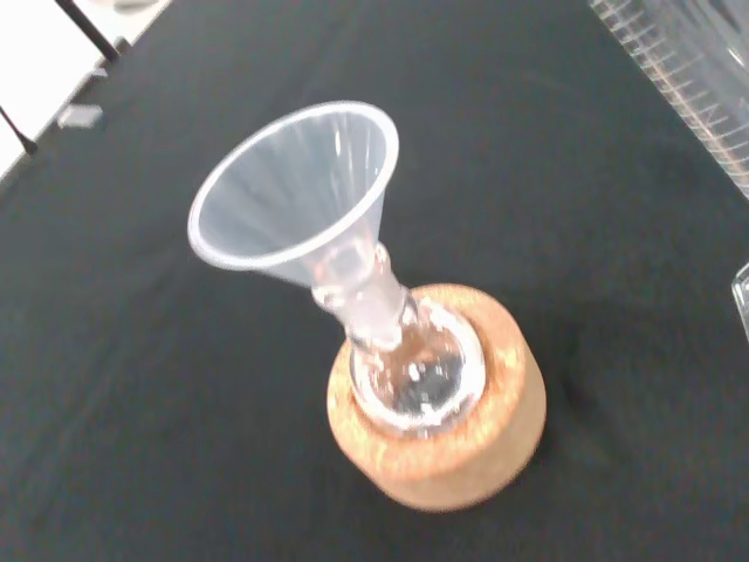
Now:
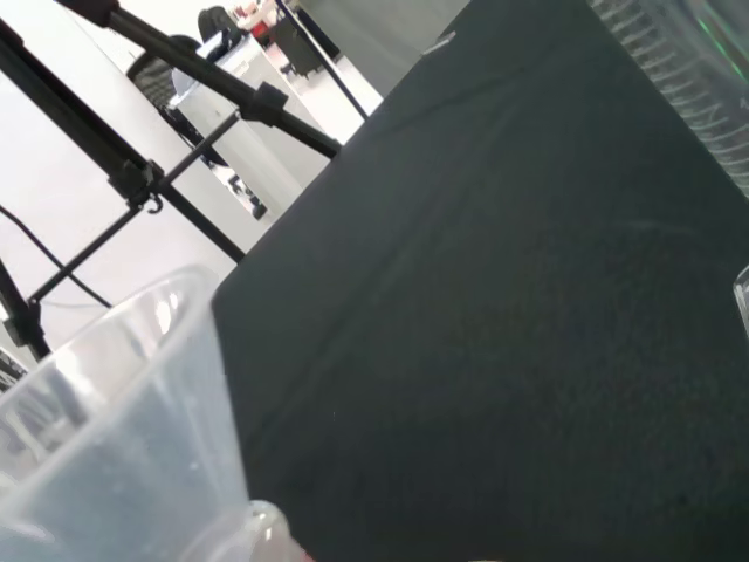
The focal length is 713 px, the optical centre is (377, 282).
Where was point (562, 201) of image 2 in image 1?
[470, 45]
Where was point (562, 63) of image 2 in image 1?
out of view
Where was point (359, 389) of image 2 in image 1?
hidden
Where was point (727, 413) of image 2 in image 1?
[580, 212]
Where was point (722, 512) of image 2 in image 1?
[572, 266]
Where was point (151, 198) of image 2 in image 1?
out of view
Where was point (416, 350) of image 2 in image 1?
hidden
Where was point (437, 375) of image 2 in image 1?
hidden
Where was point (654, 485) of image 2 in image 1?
[533, 252]
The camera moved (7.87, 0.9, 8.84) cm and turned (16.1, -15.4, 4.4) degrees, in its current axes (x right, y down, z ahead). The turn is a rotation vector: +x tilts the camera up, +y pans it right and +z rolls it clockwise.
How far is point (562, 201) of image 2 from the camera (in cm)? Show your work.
Match in image 1: (470, 45)
Lens distortion: small
Without the rotation = (470, 45) rotated by (-16.1, 15.4, -4.4) degrees = (655, 232)
Shift in x = 655 − 562 = 93 px
Pixels from centre = 655 − 377 = 278 px
Depth = (focal length × move right − pixels from centre × move ahead) / shift = (713 × 7.87 − 278 × 8.84) / 93 = (5611.31 − 2457.52) / 93 = 3153.79 / 93 = 33.9 cm
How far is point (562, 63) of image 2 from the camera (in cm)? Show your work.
Match in image 1: out of view, so can't triangulate
Depth ≈ 47.9 cm
